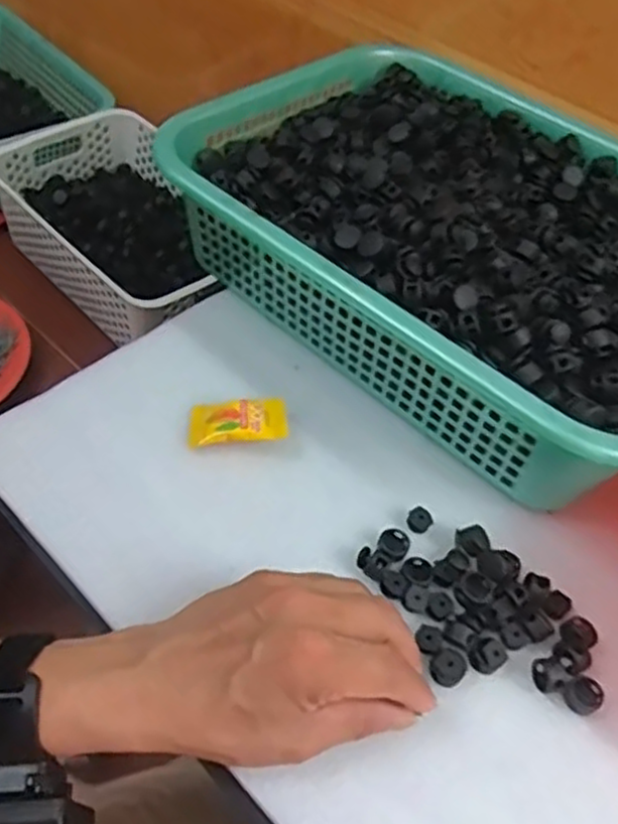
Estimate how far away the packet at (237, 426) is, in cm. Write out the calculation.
Endpoints: (188, 427), (287, 417)
True size ≈ 6.1 cm
Size in pixels = √((287 - 188)² + (427 - 417)²) = 100 px
Focal length ≈ 750 px
Distance = focal length × true size / size in pixels = 750 × 6.1 / 100 = 45.8 cm
